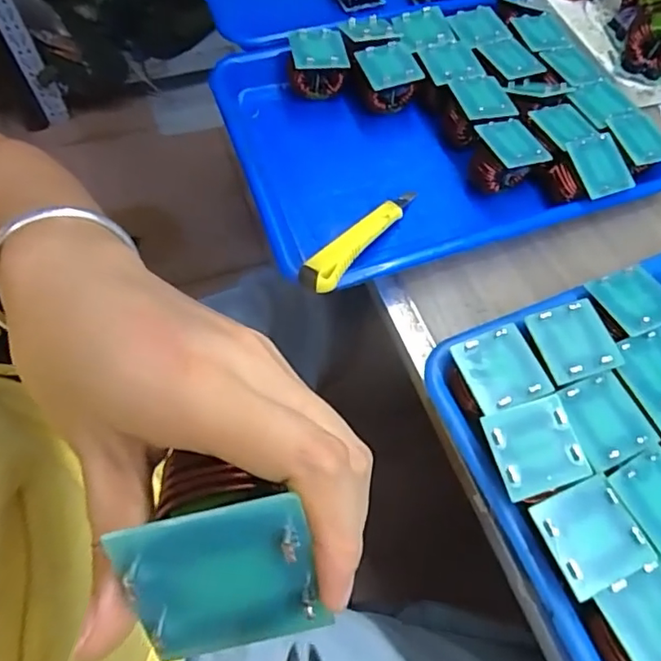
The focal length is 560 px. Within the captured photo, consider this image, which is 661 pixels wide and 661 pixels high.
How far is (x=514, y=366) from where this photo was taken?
319 mm

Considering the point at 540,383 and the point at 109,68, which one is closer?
the point at 540,383

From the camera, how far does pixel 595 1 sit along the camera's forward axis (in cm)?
52.9

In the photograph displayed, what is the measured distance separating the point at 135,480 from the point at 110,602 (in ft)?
0.098

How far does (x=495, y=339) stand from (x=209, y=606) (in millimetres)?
227

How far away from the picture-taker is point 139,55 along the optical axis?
1.438 m

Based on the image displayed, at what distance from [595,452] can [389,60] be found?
0.344 metres

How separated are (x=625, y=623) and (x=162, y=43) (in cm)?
155.3

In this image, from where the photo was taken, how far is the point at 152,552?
0.143 meters

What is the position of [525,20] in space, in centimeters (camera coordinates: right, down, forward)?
(18.2, -29.0, 48.1)

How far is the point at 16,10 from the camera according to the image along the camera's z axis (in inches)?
49.65

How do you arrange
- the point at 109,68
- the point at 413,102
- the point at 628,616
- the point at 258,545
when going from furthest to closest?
1. the point at 109,68
2. the point at 413,102
3. the point at 628,616
4. the point at 258,545

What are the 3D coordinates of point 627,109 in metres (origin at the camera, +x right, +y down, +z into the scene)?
(0.243, -0.181, 0.421)

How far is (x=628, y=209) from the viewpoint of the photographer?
1.452 ft

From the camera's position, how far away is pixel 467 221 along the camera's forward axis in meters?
0.413

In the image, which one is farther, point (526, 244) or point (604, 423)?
point (526, 244)

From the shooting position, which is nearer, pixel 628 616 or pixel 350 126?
pixel 628 616

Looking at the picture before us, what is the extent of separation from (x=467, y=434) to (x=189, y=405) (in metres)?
0.212

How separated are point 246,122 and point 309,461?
39.9 cm

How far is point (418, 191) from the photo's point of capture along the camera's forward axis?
441 millimetres

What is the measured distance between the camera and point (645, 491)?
0.289 meters

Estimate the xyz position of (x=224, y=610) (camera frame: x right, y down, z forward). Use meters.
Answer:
(-0.026, 0.070, 0.152)

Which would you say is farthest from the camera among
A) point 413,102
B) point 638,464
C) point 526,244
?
point 413,102
